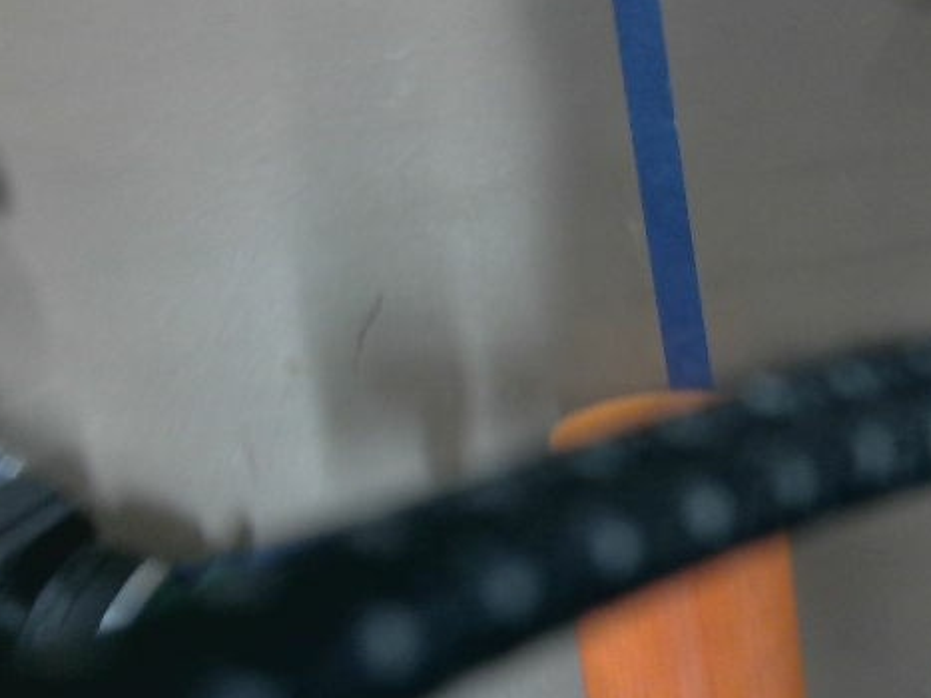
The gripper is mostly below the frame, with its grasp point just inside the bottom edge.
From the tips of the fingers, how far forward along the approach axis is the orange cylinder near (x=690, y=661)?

Around 1.7 centimeters to go.

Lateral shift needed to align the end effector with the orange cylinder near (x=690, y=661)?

About 0.9 centimeters right.

